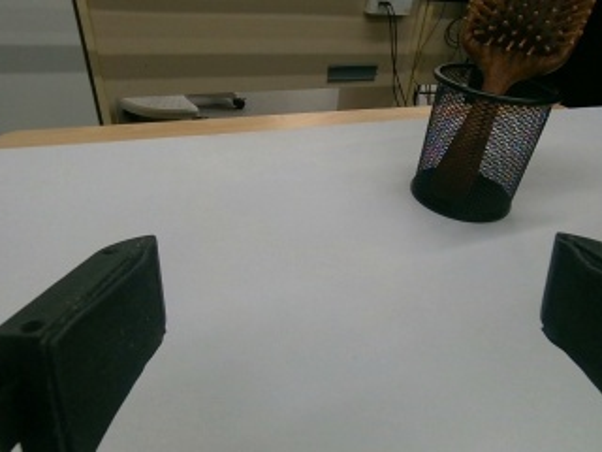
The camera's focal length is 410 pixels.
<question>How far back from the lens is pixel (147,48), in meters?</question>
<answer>1.274 meters.</answer>
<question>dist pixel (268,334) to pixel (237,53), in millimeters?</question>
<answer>~1353 millimeters</answer>
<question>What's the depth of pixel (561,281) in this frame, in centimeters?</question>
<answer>Around 8.5 centimeters.</answer>
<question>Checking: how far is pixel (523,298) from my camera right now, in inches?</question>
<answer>Approximately 9.7 inches.</answer>
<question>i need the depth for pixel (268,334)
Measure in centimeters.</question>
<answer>Looks like 21.3 centimeters.</answer>
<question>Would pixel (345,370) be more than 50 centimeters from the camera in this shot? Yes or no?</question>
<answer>no</answer>
